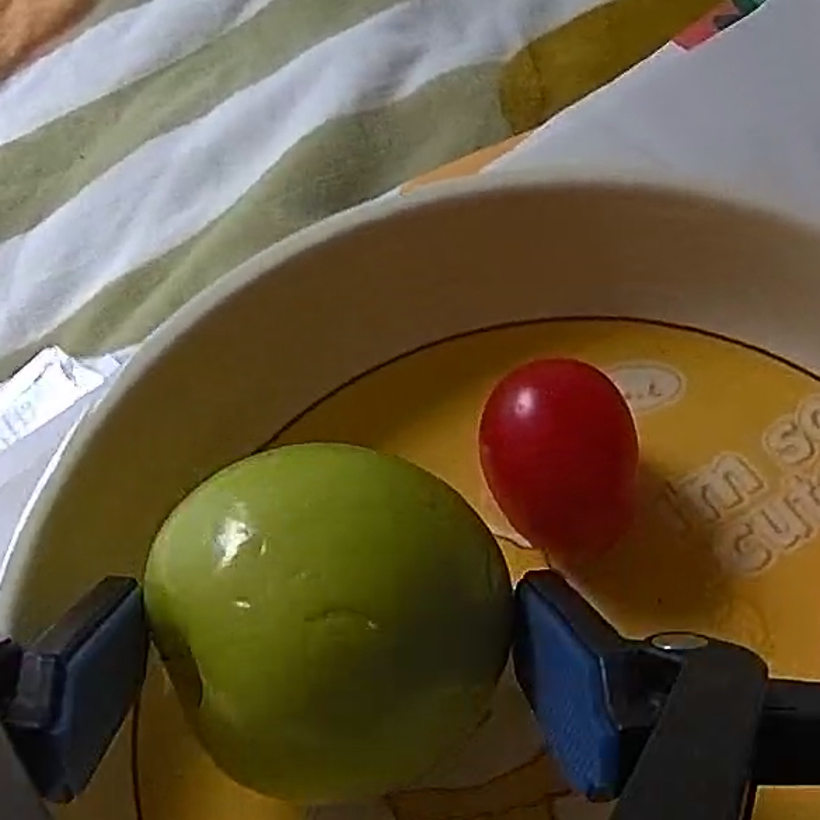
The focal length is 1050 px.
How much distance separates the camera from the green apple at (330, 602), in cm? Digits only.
13.0

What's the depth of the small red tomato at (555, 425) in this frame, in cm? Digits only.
17.7

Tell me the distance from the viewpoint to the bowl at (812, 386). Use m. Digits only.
0.200

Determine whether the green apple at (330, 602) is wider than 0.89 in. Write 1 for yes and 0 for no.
1

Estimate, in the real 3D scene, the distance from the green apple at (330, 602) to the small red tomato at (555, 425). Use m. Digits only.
0.064

